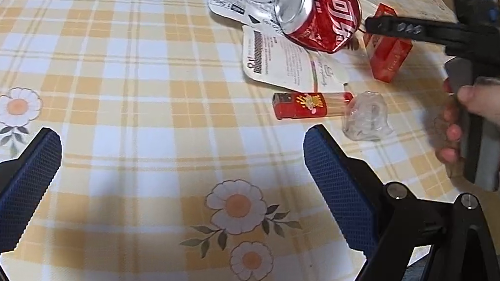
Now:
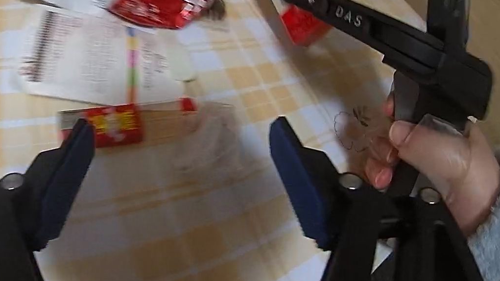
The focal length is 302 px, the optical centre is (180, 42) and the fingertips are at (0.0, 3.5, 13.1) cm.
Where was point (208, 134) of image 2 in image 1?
[364, 113]
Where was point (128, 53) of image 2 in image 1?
[310, 62]
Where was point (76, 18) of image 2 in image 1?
[272, 37]
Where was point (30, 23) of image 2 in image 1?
[247, 37]
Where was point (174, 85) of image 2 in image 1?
[338, 85]
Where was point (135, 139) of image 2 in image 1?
[322, 112]
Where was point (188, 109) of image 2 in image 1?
[349, 99]
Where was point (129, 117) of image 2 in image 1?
[318, 99]
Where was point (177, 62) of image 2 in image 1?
[338, 72]
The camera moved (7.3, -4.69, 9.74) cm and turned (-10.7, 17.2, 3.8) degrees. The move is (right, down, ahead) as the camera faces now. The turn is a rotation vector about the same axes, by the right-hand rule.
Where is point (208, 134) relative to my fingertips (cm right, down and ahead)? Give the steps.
In image 1: (364, 113)
Lens distortion: too large to triangulate
Depth by eye ≈ 18.5 cm
Right of the camera ≈ 1.8 cm
Down from the camera ≈ 5.9 cm
Offset = (right, down, depth) - fingertips = (1.8, 5.9, 18.5) - (0.0, 3.5, 13.1) = (1.8, 2.4, 5.4) cm
Would closing now pinch that exact spot? no
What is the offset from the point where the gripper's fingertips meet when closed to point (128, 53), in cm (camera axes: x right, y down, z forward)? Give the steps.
In image 1: (310, 62)
Lens distortion: too large to triangulate
Depth by eye ≈ 19.9 cm
Right of the camera = (x - centre x) · depth / focal length = (128 - 180) · 19.9 / 302 = -3.4 cm
Down from the camera = (y - centre y) · depth / focal length = (53 - 42) · 19.9 / 302 = 0.7 cm
Offset = (right, down, depth) - fingertips = (-3.4, 0.7, 19.9) - (0.0, 3.5, 13.1) = (-3.4, -2.8, 6.8) cm
Would closing now pinch that exact spot? no
